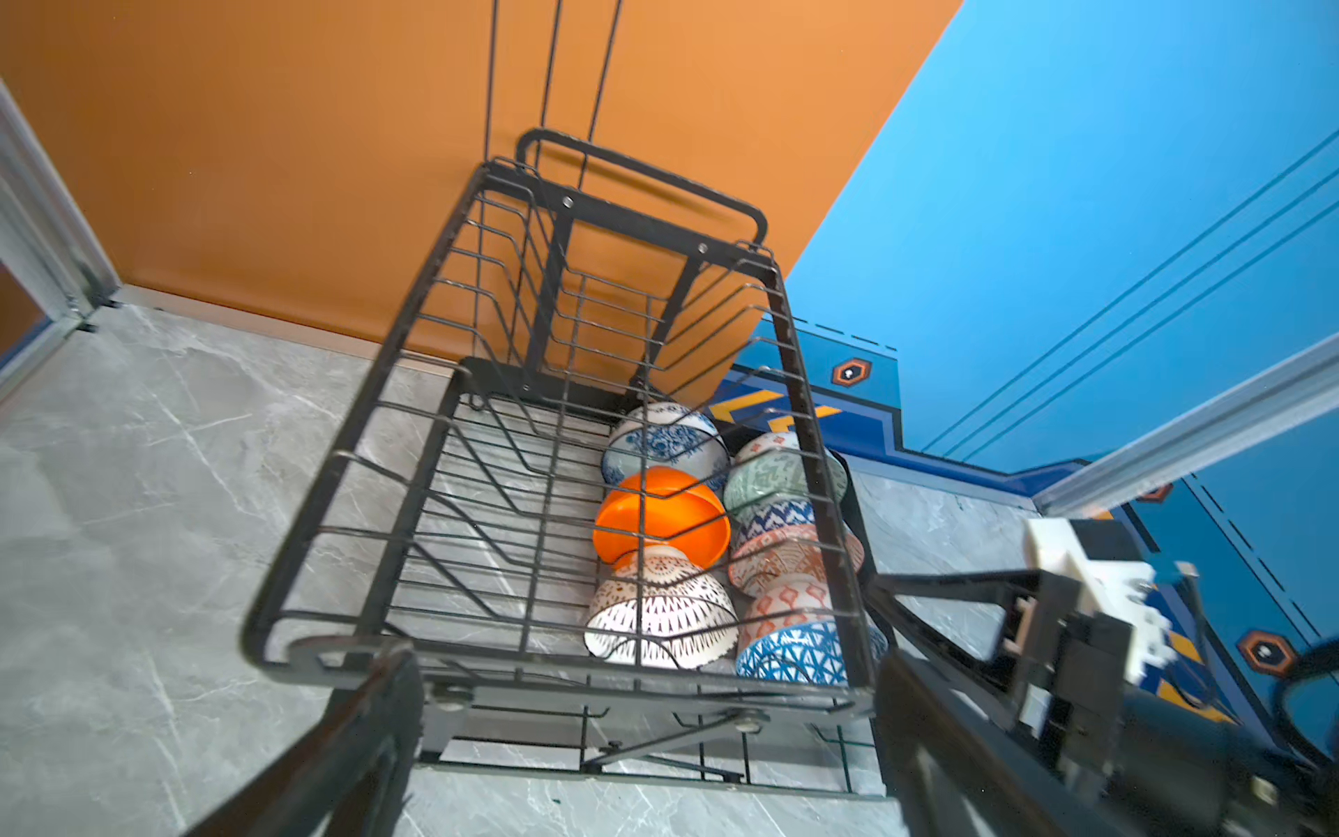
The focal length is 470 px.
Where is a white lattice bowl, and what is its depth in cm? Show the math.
Location: (685, 600)
Edge pixels: (593, 599), (735, 613)
Apparent size = √((735 − 593)² + (613 − 599)²) = 143 px
Real size ≈ 10.1 cm
Distance from the camera = focal length × real size ÷ apparent size = 470 × 10.1 ÷ 143 = 33.2 cm
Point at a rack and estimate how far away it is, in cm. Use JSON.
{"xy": [495, 515], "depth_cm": 42.1}
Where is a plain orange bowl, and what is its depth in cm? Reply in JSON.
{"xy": [685, 513], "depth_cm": 38.1}
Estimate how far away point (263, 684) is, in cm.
30.7
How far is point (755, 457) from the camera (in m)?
0.425
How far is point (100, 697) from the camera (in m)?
0.280
